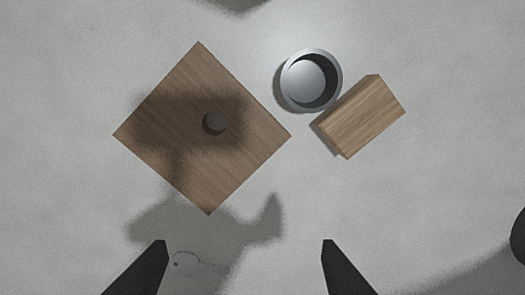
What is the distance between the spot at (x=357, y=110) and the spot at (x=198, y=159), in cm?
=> approx. 12.0 cm
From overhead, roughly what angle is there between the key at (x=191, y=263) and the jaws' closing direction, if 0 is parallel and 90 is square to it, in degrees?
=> approx. 13°
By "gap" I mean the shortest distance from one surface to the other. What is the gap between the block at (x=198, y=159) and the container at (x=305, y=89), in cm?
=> approx. 1.4 cm
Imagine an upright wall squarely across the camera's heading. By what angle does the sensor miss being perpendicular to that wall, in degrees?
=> approx. 14°
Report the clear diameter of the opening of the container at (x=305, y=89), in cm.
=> approx. 3.7 cm
